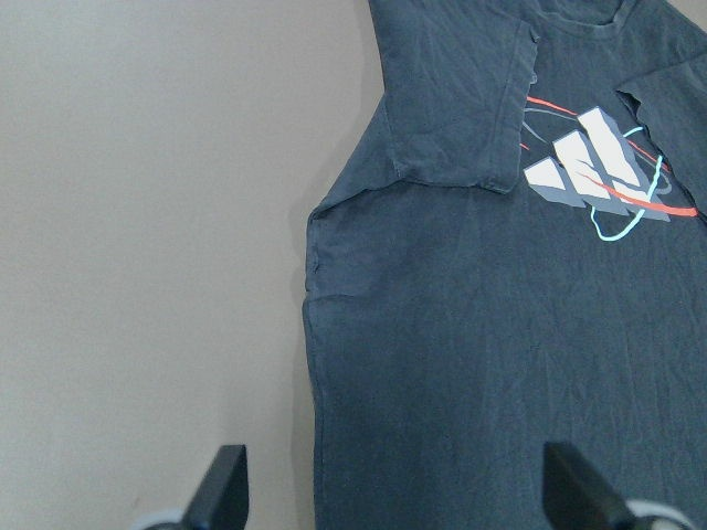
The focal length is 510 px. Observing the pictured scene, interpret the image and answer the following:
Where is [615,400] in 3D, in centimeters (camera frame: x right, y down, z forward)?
(18.6, 9.4, 36.4)

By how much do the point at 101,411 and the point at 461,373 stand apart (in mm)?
206

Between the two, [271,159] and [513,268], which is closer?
[271,159]

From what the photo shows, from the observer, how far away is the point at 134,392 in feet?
0.84

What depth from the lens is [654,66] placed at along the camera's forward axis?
513 millimetres

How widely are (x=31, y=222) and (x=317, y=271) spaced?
0.16 m

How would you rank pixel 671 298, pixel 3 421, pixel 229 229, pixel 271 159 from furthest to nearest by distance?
pixel 671 298, pixel 271 159, pixel 229 229, pixel 3 421

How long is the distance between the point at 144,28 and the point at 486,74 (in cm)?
25.2

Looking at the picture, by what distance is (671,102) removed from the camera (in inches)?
19.17

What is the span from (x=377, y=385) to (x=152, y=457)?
0.13m

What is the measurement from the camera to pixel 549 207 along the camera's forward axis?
393 mm

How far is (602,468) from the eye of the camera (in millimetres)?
343

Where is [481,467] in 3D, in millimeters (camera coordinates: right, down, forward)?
(78, 122, 314)

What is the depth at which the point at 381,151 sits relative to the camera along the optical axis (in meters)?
0.34

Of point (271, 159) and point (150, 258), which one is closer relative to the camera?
point (150, 258)

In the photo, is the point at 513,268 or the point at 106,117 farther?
the point at 513,268

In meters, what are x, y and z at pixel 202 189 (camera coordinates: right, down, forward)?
(-0.091, -0.047, 0.310)

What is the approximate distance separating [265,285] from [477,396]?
15.1cm

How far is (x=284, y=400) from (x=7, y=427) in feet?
0.43

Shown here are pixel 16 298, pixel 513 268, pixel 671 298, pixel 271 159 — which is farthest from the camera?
pixel 671 298

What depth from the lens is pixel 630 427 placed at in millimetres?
362

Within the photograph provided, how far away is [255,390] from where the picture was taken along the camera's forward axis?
280 mm

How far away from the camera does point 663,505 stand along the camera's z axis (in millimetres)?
351
